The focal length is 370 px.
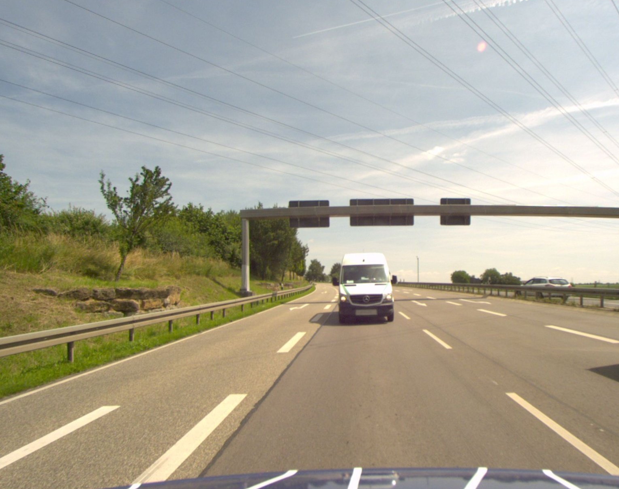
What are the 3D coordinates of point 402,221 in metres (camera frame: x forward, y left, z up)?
(27.35, -7.13, 1.75)

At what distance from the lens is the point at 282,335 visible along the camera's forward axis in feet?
37.3

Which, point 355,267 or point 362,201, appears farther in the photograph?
point 362,201

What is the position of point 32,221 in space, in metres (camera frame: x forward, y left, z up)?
(16.11, 10.56, 0.79)

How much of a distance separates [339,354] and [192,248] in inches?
826

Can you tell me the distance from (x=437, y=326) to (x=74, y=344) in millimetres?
9591

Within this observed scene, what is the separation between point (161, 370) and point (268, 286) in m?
28.5

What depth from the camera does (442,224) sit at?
26832 millimetres

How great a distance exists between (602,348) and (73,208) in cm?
2429

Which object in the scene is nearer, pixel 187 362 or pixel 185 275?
pixel 187 362

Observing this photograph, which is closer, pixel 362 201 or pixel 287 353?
pixel 287 353

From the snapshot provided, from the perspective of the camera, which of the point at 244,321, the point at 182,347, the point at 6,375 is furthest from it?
the point at 244,321

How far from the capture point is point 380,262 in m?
14.3

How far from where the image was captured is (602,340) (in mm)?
7835

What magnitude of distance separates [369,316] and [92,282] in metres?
10.9

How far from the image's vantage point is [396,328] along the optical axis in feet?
37.8

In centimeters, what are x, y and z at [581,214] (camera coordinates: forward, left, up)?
(2420, -1939, 217)

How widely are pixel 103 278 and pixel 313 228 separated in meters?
15.0

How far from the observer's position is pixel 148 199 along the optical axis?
56.7ft

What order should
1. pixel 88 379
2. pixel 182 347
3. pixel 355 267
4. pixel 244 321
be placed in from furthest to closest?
pixel 244 321, pixel 355 267, pixel 182 347, pixel 88 379

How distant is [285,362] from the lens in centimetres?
749

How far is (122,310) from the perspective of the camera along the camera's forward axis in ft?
43.4

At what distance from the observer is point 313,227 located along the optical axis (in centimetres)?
2818
